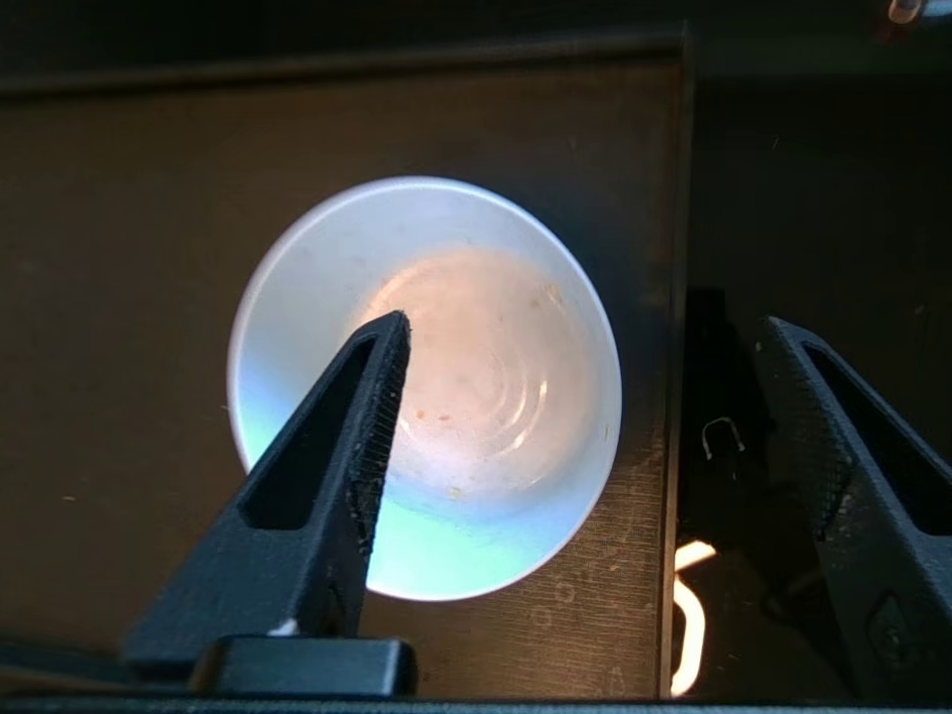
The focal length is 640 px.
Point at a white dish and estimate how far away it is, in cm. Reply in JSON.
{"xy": [421, 246], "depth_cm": 22.4}
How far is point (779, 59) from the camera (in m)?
0.207
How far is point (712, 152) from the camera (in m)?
0.213
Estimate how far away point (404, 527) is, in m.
0.222
